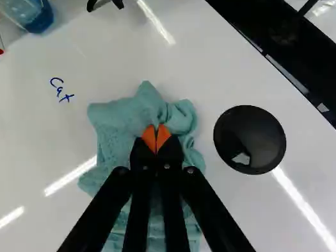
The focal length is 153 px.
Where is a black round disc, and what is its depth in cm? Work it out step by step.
Location: (249, 139)
Edge pixels: (226, 163), (273, 116)
Size in the image = √((273 − 226)² + (163 − 116)²) = 66 px
Physical size ≈ 8.9 cm
Depth = focal length × physical size ÷ size in the image = 153 × 8.9 ÷ 66 = 20.6 cm
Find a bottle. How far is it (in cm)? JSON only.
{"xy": [23, 3], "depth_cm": 23.9}
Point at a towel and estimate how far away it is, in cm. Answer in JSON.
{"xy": [117, 124], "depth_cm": 18.9}
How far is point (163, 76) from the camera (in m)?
0.238
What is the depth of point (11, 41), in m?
0.298
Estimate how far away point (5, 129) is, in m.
0.255
